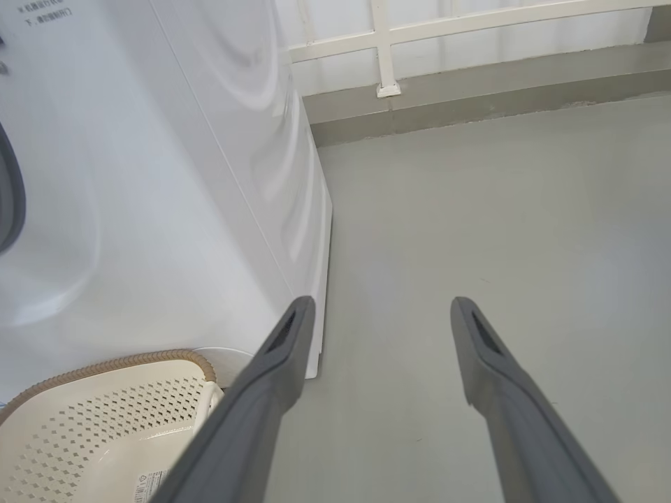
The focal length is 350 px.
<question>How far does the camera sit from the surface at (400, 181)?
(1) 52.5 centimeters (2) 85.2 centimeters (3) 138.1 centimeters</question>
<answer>(2) 85.2 centimeters</answer>
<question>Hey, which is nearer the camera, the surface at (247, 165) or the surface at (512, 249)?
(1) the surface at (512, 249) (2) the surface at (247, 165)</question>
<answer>(2) the surface at (247, 165)</answer>
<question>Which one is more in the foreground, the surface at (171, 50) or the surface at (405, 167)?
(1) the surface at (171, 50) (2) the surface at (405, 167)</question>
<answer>(1) the surface at (171, 50)</answer>
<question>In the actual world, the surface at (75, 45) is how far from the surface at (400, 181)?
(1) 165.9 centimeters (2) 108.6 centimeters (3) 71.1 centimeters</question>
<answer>(3) 71.1 centimeters</answer>
